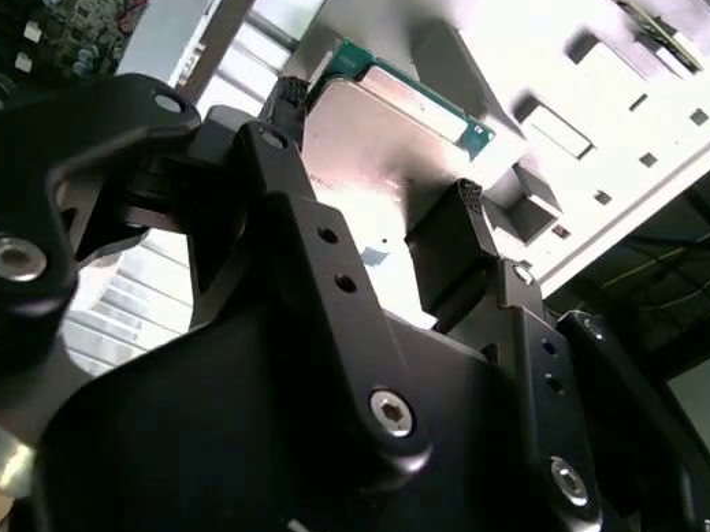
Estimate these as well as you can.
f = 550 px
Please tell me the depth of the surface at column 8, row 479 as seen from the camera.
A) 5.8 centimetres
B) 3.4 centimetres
A
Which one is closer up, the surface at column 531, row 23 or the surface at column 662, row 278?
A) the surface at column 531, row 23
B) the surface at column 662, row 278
A
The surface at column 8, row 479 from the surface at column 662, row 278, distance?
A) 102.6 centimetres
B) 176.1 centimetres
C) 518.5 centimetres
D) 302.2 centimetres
B
